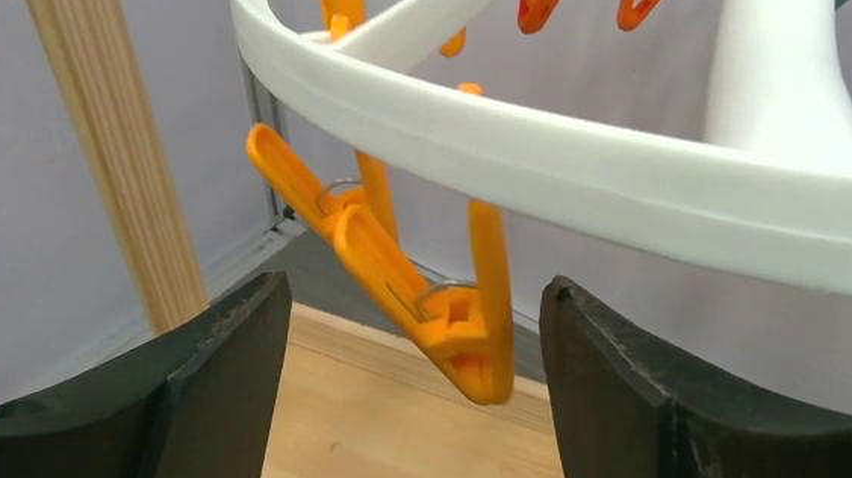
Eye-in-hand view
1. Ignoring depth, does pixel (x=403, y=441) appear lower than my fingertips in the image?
Yes.
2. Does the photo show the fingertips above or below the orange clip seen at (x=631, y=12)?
In the photo, the fingertips are below the orange clip seen at (x=631, y=12).
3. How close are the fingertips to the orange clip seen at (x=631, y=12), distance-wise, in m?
0.287 m from the fingertips.
